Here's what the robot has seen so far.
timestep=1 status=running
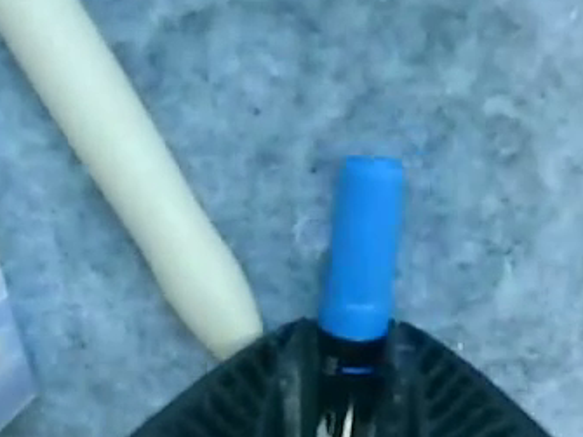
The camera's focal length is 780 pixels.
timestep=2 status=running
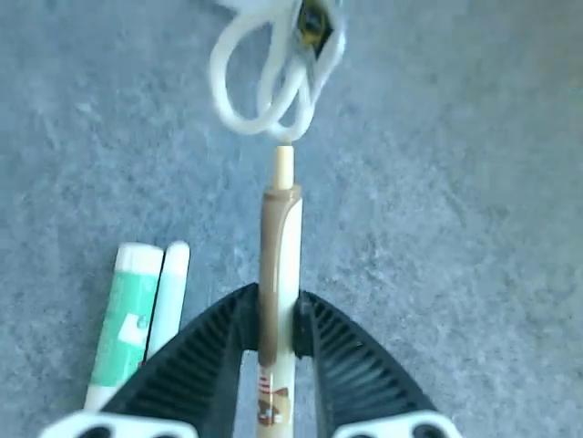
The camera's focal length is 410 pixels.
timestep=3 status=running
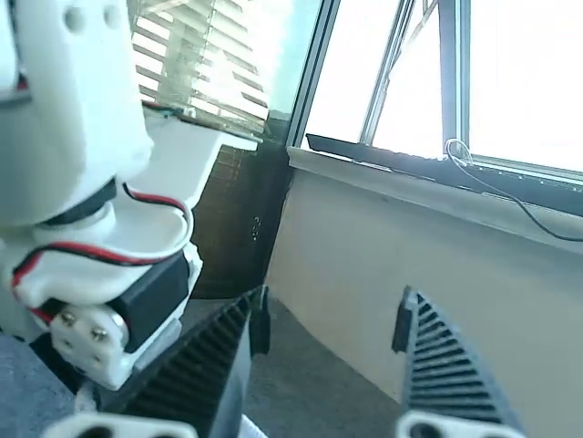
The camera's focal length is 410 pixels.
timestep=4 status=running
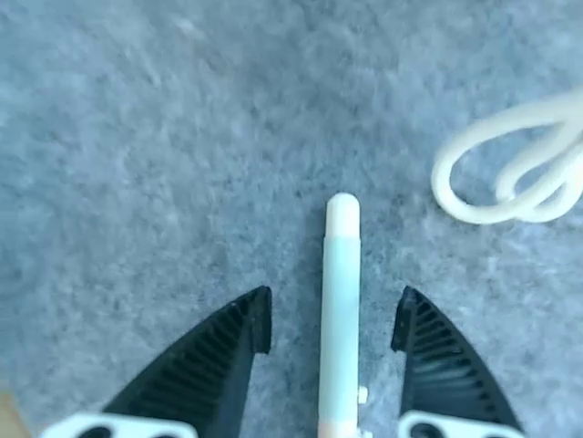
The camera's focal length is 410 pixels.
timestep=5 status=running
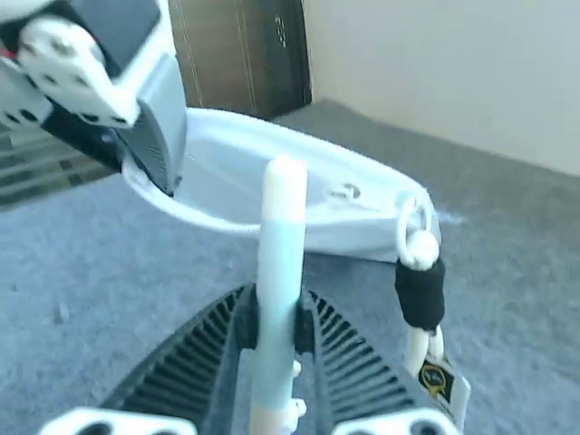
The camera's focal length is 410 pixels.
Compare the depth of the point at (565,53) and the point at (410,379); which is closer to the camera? the point at (410,379)
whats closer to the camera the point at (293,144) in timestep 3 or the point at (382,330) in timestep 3 the point at (382,330) in timestep 3
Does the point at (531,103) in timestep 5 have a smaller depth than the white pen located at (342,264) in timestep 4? no
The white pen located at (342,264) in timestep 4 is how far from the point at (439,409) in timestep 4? 2.2 inches
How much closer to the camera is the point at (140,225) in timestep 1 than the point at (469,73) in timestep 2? 5.9 inches
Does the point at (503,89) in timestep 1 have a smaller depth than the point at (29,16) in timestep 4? yes
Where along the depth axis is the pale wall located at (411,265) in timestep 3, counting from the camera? 19.9 inches
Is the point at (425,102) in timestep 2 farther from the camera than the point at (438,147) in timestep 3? no
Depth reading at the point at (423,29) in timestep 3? 32.6 inches
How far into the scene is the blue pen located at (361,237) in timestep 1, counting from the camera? 4.3 inches
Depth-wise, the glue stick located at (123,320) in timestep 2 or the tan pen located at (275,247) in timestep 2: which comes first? the tan pen
